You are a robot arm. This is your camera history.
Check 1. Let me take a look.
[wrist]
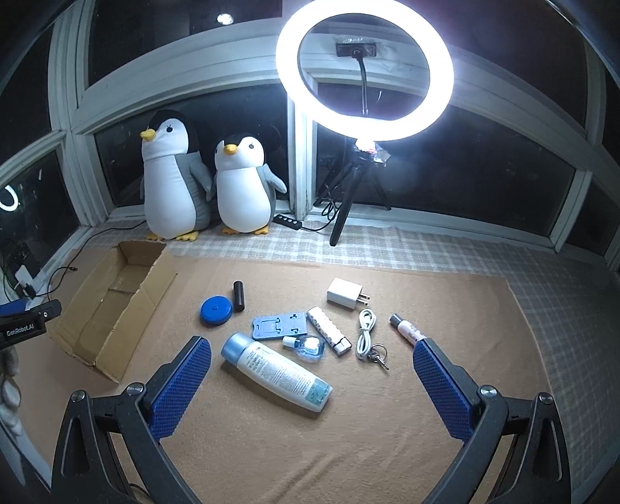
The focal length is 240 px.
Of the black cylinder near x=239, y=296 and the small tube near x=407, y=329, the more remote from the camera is the black cylinder.
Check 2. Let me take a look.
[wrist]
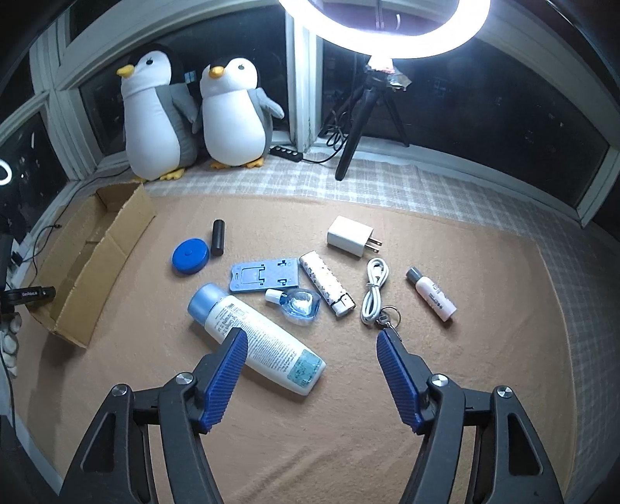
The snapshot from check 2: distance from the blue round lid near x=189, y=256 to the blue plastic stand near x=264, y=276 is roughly 0.10 metres
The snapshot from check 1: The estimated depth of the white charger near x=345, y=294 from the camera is 0.36 metres.
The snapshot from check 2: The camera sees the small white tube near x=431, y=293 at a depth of 0.23 metres.
